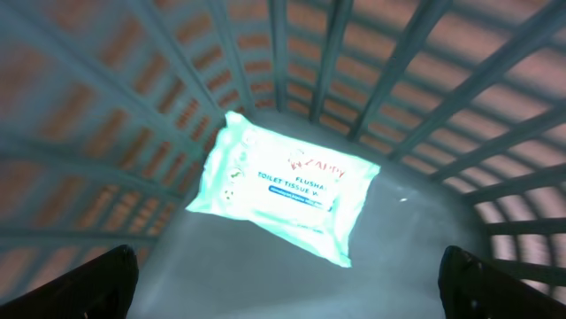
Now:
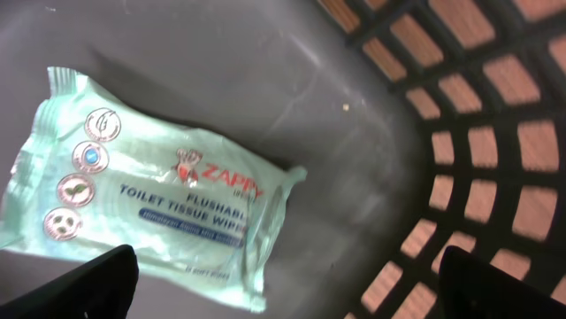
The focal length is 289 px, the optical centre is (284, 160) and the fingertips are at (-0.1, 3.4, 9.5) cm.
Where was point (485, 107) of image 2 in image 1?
[500, 182]
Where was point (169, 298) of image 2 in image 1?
out of view
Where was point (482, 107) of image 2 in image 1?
[498, 182]
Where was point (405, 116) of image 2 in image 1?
[450, 194]
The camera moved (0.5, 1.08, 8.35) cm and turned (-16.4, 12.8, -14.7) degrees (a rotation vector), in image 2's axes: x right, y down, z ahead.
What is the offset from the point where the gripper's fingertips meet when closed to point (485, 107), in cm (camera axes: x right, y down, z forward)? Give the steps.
Same point in image 1: (500, 182)
Lens distortion: small
Corrected for the turn = (500, 182) rotated by (16.4, -12.8, 14.7) degrees = (411, 142)
Shift in x = 411 - 485 = -74 px
Pixels from centre = 411 - 284 = 127 px
Depth = (focal length × move right - pixels from centre × move ahead) / shift = (289 × 0.5 - 127 × 8.35) / (-74) = (144.5 - 1060.45) / (-74) = -915.95 / (-74) = 12.4 cm
Right of the camera ≈ 8.8 cm
Down from the camera ≈ -2.3 cm
From the fingertips = (right, down, depth) - fingertips = (8.8, -2.3, 12.4) - (-0.1, 3.4, 9.5) = (8.9, -5.7, 2.9) cm
Between the fingers? no
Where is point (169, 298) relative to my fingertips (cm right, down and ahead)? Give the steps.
Same point in image 1: out of view, so can't triangulate
Depth by eye ≈ 16.0 cm
Right of the camera = (x - centre x) × depth / focal length = (169 - 284) × 16.0 / 289 = -6.4 cm
Down from the camera = (y - centre y) × depth / focal length = (298 - 160) × 16.0 / 289 = 7.6 cm
From the fingertips = (right, down, depth) - fingertips = (-6.4, 7.6, 16.0) - (-0.1, 3.4, 9.5) = (-6.3, 4.2, 6.5) cm
Between the fingers? no
